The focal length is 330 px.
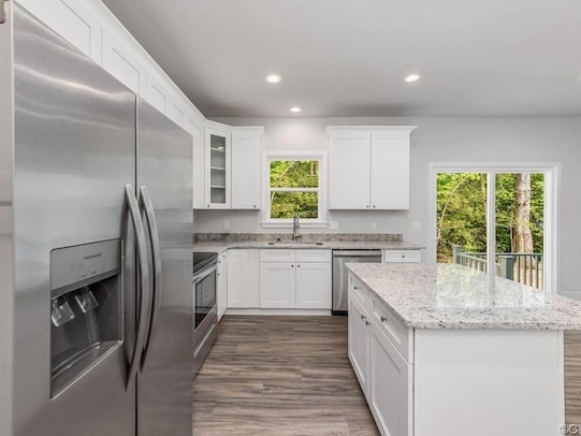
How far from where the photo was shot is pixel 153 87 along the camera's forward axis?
2.51 m

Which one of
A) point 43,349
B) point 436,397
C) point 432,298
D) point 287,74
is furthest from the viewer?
point 287,74

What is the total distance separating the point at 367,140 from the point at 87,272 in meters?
3.99

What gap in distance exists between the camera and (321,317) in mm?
4010

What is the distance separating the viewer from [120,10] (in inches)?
84.3

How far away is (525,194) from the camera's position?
491 cm

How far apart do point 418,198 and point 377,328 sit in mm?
3341

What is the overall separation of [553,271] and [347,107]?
3.83 m

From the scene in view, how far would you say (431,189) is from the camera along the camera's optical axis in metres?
4.74

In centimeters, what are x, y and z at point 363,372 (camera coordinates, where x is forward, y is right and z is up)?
(219, 48, -102)

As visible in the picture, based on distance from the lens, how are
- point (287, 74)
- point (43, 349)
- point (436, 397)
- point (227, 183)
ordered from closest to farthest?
1. point (43, 349)
2. point (436, 397)
3. point (287, 74)
4. point (227, 183)

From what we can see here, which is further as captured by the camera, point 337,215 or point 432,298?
point 337,215

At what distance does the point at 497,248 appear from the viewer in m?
4.88

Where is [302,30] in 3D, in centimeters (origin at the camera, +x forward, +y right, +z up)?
(242, 9, 140)

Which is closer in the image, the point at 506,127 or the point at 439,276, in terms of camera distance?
the point at 439,276

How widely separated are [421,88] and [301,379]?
3.21m

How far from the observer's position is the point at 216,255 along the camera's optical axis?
3222mm

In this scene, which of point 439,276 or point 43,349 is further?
point 439,276

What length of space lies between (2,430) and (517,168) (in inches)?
228

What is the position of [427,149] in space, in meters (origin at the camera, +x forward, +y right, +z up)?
(4.72, 1.98, 0.98)

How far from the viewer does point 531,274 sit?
4969 mm

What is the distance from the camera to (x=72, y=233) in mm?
716

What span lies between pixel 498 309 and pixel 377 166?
10.1 ft
